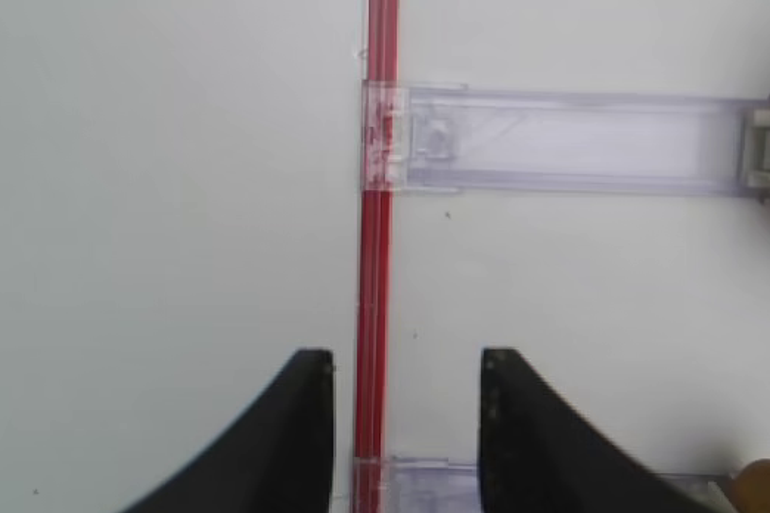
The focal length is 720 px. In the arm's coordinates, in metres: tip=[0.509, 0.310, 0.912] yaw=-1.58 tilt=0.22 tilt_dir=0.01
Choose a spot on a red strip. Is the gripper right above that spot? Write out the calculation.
Red strip: pixel (375, 210)
Where the gripper would land: (404, 250)
Error right in the picture ≈ -0.011 m
Error up in the picture ≈ 0.016 m
Picture right, in the arm's axes = (cos(yaw), sin(yaw)) = (cos(-1.58), sin(-1.58)) = (-0.009, -1.000)
Picture up, in the arm's axes = (-sin(yaw), cos(yaw)) = (1.000, -0.009)
Move = error right * picture right + error up * picture up = -0.011 * (-0.009, -1.000) + 0.016 * (1.000, -0.009) = (0.016, 0.011) m
Target = tip + move = (0.509, 0.310) + (0.016, 0.011) = (0.525, 0.321) m
Distance to move = sqrt(0.016^2 + 0.011^2) = 0.019 m
Lined up (within 0.02 m)? 0.019 < 0.02, so yes
